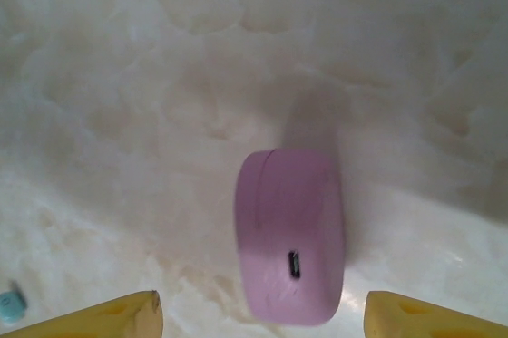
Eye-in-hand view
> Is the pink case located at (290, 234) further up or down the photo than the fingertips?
In the photo, the pink case located at (290, 234) appears further up.
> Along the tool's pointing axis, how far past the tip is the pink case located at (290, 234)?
The pink case located at (290, 234) is 1.3 cm ahead.
